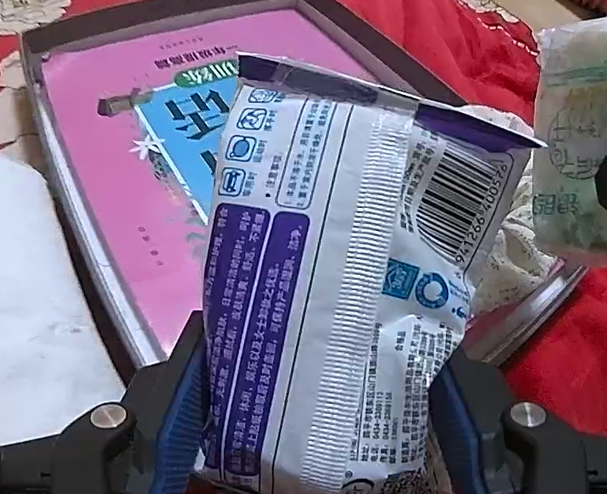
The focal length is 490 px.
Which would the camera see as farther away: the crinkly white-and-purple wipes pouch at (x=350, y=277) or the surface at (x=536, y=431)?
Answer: the crinkly white-and-purple wipes pouch at (x=350, y=277)
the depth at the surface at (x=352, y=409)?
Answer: 91mm
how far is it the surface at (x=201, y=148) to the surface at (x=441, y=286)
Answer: 186mm
